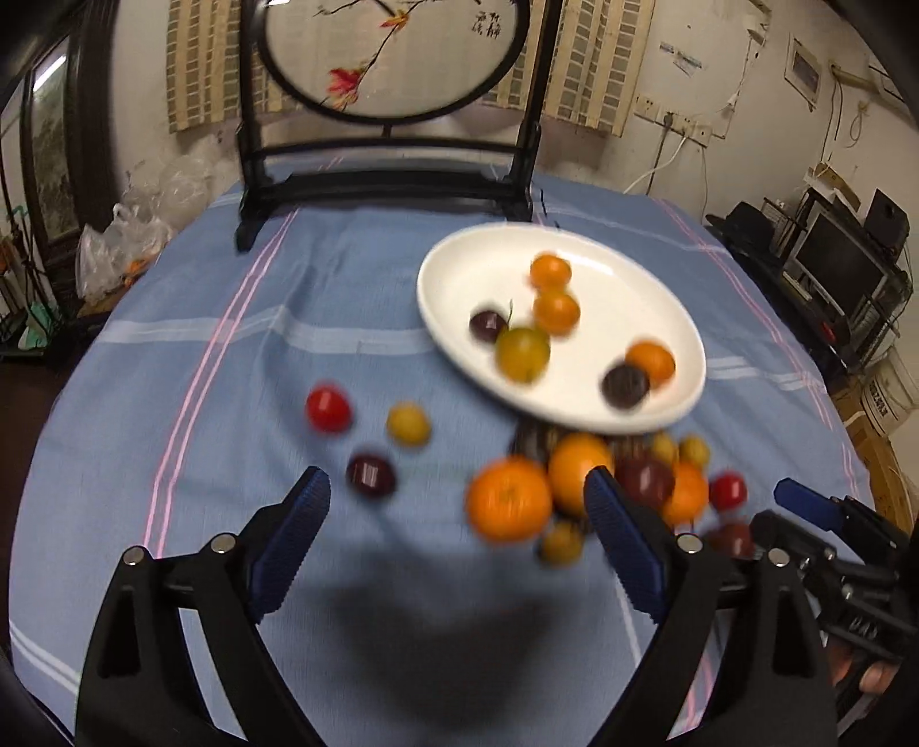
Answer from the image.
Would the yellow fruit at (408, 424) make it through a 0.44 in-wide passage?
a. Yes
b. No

b. No

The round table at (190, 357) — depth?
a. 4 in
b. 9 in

b. 9 in

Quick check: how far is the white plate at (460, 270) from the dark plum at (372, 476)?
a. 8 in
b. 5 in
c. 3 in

a. 8 in

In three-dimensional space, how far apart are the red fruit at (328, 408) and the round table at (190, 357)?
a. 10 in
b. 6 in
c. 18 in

b. 6 in

